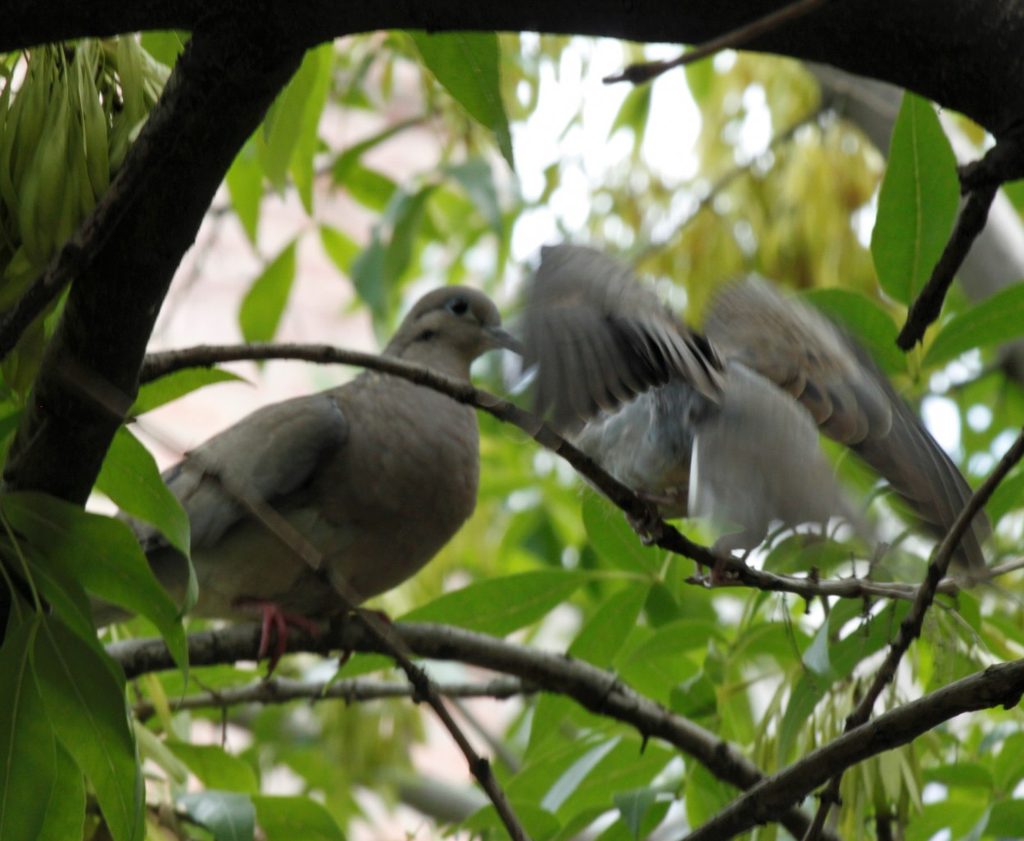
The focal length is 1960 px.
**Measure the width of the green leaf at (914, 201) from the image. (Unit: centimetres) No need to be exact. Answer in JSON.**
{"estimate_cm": 3}

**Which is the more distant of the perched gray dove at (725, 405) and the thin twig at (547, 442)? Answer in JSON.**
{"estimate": "perched gray dove"}

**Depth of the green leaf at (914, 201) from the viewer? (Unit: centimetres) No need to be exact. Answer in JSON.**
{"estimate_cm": 81}

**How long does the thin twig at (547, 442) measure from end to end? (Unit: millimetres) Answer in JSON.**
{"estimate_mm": 297}

